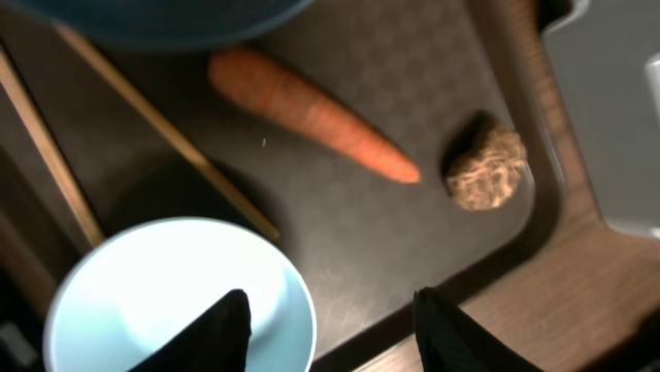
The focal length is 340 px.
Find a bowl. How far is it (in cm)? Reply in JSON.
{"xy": [155, 300], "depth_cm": 18.9}
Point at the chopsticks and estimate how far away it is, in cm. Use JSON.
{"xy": [165, 134], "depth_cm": 18.6}
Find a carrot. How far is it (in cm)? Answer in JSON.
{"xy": [308, 114], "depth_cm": 17.6}
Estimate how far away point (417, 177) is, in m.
0.204
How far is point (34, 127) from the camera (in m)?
0.173
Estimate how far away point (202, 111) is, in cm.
18.9
